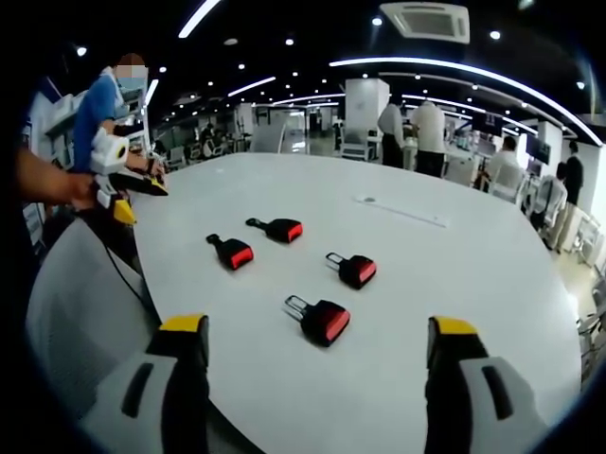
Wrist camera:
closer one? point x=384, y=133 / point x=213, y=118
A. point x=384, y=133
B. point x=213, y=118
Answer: A
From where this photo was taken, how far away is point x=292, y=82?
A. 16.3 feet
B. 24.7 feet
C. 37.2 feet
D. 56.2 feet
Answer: A
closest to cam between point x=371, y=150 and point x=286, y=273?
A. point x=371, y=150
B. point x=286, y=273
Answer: B
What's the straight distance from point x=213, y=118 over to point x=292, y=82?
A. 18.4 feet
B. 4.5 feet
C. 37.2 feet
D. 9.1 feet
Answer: D
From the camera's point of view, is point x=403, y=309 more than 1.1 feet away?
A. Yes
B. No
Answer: B
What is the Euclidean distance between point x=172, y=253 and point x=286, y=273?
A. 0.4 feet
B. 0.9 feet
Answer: B
